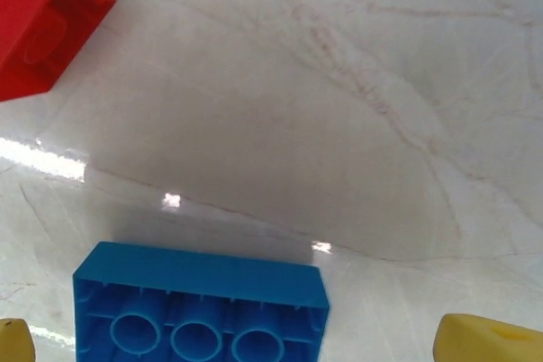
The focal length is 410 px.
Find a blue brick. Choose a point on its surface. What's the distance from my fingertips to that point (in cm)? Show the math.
Where the fingertips would meet: pixel (232, 337), depth ≈ 9.3 cm
Blue brick: pixel (167, 317), depth ≈ 10.7 cm
Forward = object depth - fingertip depth = 10.7 - 9.3 = 1.4 cm
Right of the fingertips ≈ -1.7 cm
Down from the fingertips ≈ 0.0 cm
Total distance = sqrt(forward^2 + right^2 + down^2) = sqrt(1.4^2 + (-1.7)^2 + 0.0^2) = 2.2 cm
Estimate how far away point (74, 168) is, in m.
0.115
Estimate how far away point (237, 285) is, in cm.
10.6
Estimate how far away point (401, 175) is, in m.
0.110
